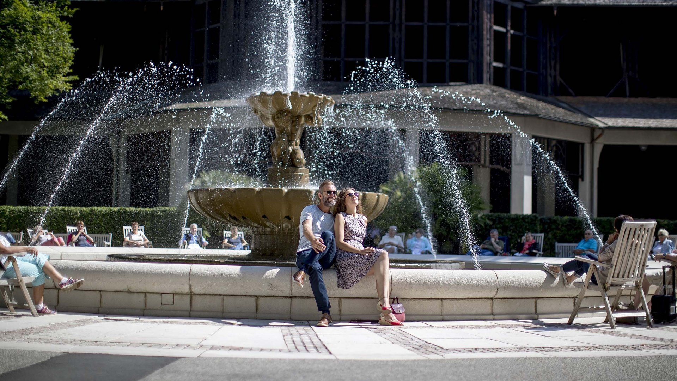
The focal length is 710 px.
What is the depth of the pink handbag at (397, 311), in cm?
659.4
